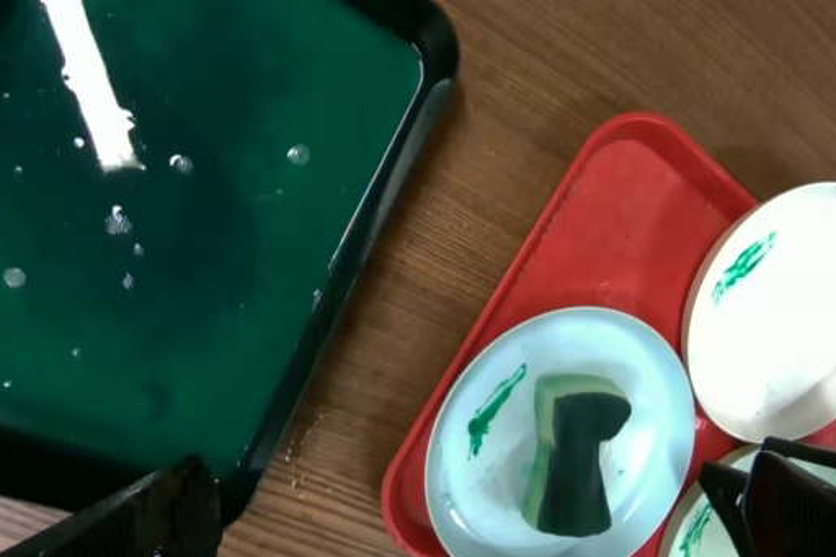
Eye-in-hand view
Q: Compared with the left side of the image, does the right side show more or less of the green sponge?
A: more
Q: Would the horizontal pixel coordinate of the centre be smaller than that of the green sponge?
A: yes
